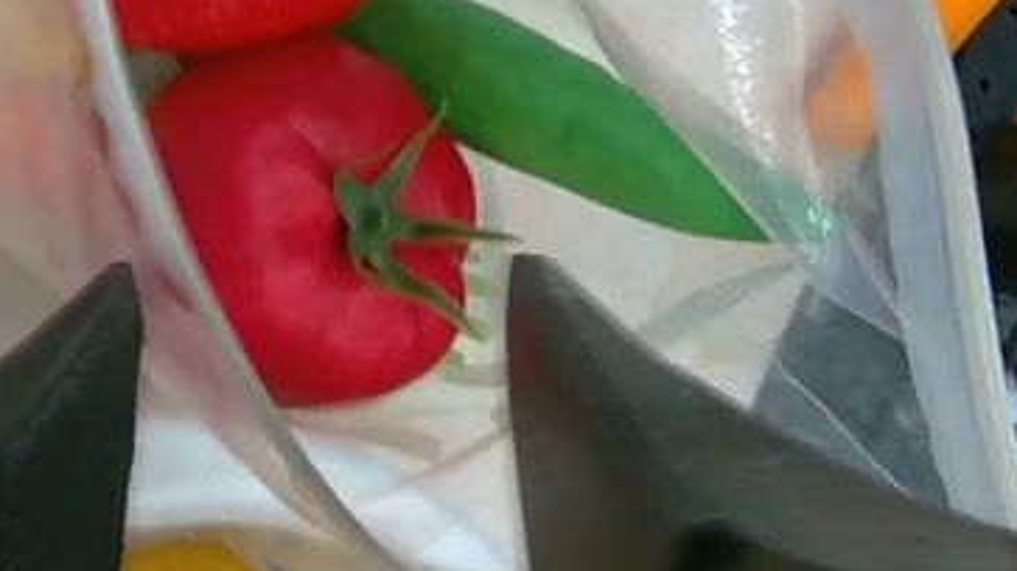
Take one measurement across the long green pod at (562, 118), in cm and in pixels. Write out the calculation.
True span ≈ 2.8 cm
Edges: (530, 173), (594, 65)
Span in the image = √((594 − 530)² + (173 − 65)²) = 126 px
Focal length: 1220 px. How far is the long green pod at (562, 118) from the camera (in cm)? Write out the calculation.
Depth = focal length × true span ÷ span in the image = 1220 × 2.8 ÷ 126 = 27.1 cm
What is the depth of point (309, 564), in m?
0.259
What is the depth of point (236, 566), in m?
0.275
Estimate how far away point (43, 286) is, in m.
0.348
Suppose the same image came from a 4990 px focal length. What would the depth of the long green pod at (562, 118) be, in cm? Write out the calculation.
Depth = focal length × true span ÷ span in the image = 4990 × 2.8 ÷ 126 = 110.9 cm
